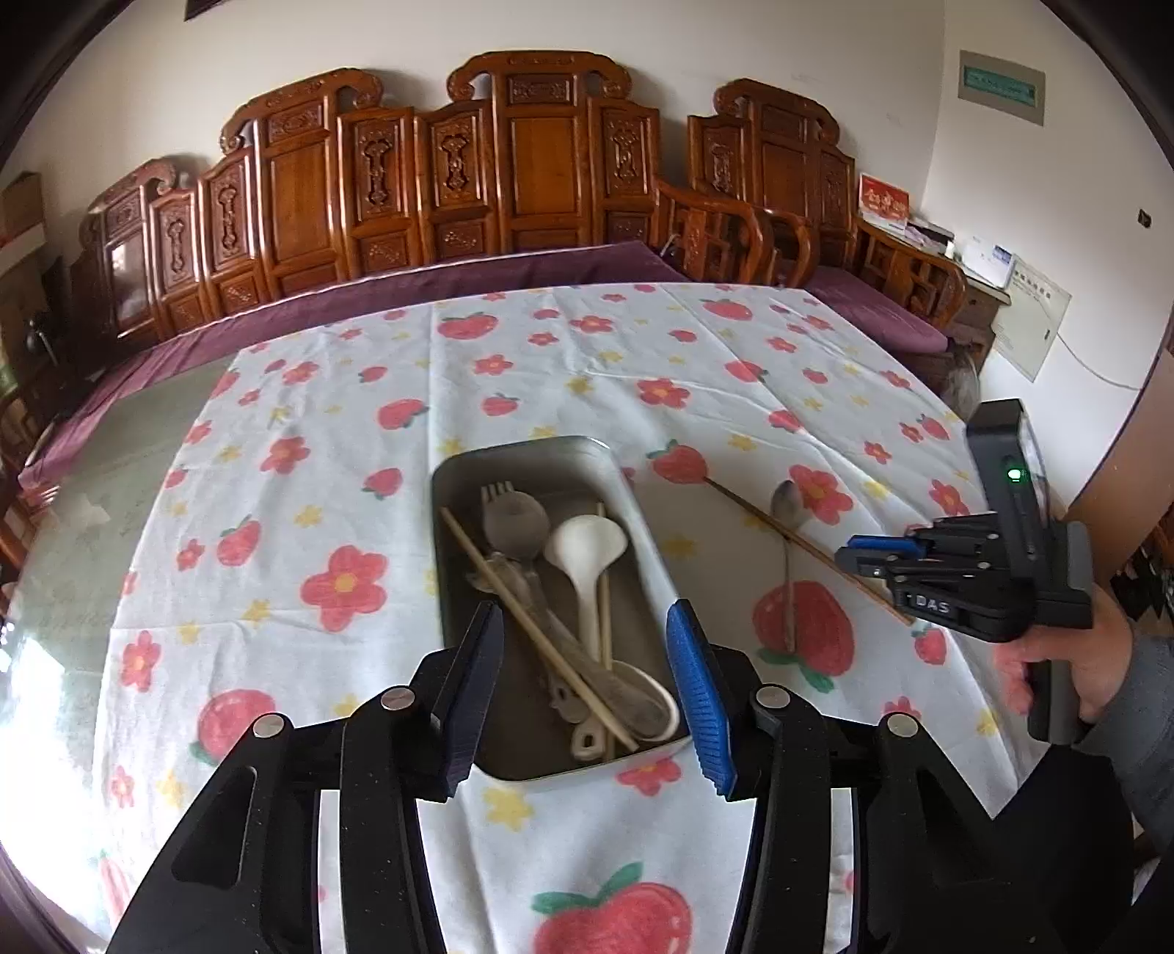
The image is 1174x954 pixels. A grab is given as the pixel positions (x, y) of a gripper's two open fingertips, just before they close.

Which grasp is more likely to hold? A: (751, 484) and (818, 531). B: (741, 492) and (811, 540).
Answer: A

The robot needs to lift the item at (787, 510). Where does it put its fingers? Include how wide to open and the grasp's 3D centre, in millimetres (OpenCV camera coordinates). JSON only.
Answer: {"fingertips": [[759, 492], [810, 520]], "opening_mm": 47, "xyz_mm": [160, 6, 338]}

